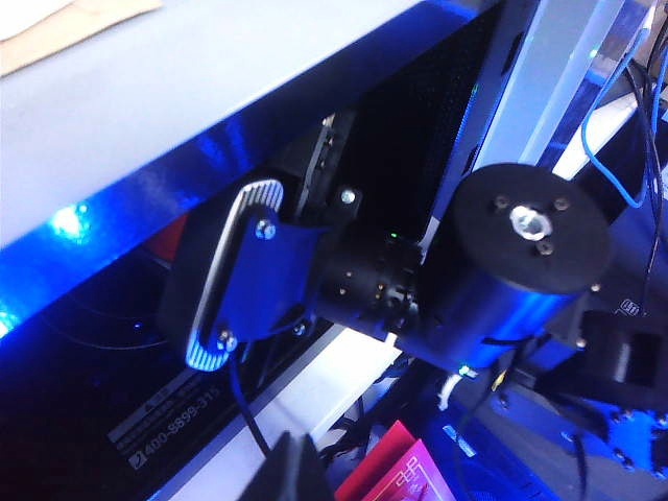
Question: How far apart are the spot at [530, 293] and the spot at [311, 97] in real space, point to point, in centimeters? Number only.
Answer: 9.9

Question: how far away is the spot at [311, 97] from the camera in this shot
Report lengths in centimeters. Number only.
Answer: 12.9

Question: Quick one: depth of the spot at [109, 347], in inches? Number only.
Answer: 11.1

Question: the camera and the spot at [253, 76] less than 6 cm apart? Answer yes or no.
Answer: no

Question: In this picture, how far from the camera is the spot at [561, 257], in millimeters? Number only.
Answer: 171

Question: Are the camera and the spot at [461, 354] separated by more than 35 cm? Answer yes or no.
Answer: no

